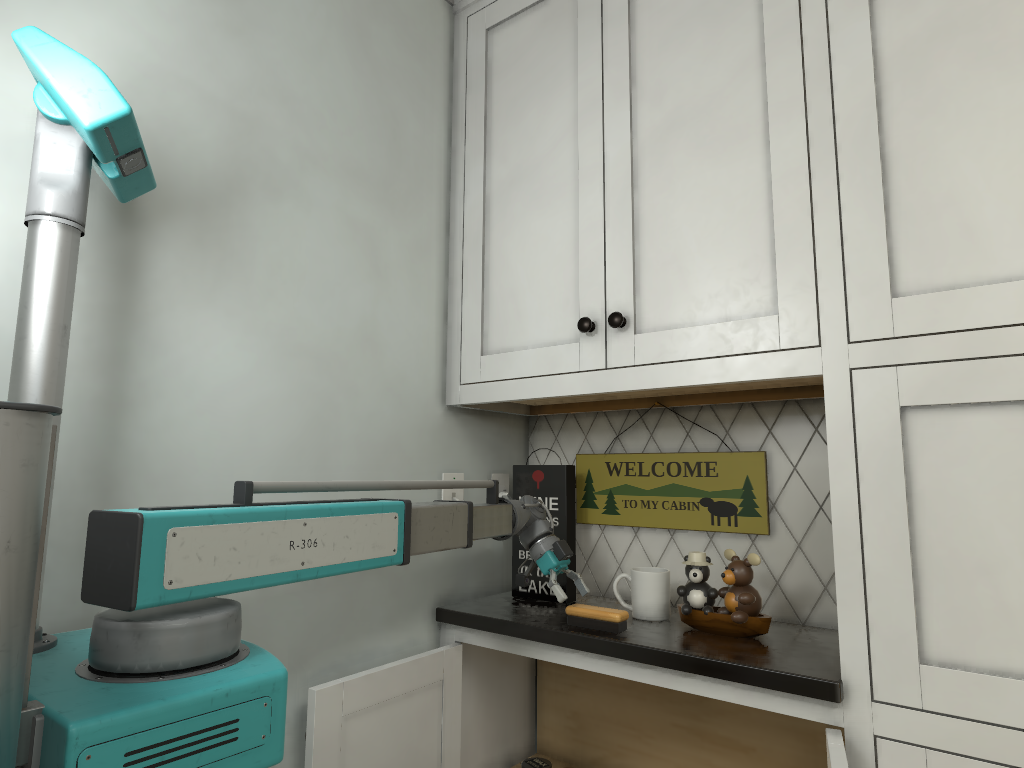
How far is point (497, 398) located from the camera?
1.380m

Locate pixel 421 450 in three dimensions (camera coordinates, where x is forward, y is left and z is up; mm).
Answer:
(1405, 198, -145)

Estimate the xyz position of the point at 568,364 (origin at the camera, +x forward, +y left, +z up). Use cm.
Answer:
(127.6, -11.2, 3.9)

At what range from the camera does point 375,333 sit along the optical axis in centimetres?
132.9

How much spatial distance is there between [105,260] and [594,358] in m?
0.821

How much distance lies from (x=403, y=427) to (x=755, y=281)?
0.750 meters

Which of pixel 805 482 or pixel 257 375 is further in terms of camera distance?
pixel 805 482

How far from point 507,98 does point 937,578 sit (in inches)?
49.07

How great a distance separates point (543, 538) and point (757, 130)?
0.848 metres

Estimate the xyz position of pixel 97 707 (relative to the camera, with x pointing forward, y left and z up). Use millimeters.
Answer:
(539, 347, -271)

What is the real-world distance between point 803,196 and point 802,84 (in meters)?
0.191

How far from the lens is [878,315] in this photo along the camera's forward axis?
3.107ft

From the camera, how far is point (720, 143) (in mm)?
1141

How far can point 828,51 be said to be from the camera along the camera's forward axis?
1036mm

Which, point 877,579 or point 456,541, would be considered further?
point 456,541

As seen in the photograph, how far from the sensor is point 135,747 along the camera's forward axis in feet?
1.749

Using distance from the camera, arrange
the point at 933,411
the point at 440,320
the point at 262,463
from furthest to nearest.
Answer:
the point at 440,320
the point at 262,463
the point at 933,411

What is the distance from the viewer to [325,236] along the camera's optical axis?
4.101 feet

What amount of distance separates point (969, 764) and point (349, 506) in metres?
0.866

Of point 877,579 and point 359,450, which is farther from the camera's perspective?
point 359,450

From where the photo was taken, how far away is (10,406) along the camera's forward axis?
0.492m

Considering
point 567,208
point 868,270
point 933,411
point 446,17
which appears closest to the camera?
point 933,411

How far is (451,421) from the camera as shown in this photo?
4.880 ft
